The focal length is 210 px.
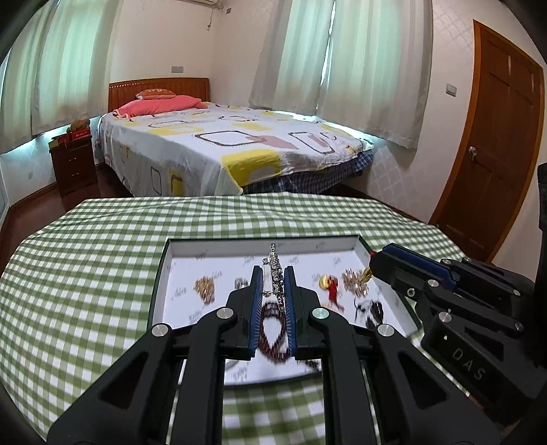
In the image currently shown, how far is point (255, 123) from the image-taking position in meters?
1.150

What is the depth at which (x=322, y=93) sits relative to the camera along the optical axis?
1.558 metres

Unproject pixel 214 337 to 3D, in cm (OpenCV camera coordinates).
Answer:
(-2.1, 4.0, 6.3)

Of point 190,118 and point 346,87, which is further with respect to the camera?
point 346,87

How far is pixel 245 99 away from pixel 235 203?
6.906ft

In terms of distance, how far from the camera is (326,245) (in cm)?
35.8

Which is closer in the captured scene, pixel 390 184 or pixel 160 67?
pixel 390 184

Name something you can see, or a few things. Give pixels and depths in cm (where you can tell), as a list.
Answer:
- gold-and-red charm (330,286): 29.7 cm
- bed (219,151): 56.1 cm
- slim silver brooch (275,274): 12.7 cm
- table (85,260)
- wooden door (492,144)
- shallow dark-rimmed tray (158,281): 22.6 cm

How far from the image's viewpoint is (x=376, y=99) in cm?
125.9

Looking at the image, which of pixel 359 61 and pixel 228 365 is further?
pixel 359 61

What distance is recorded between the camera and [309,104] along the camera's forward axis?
1.628 m

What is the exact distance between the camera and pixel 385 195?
1.606 m

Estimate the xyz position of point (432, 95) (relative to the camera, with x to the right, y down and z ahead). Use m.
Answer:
(1.190, -0.939, 1.026)

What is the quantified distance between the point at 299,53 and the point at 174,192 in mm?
1693

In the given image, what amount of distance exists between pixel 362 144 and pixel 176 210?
1.400m

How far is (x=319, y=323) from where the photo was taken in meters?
0.072

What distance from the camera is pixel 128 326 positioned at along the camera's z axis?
0.190m

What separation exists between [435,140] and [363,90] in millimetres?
673
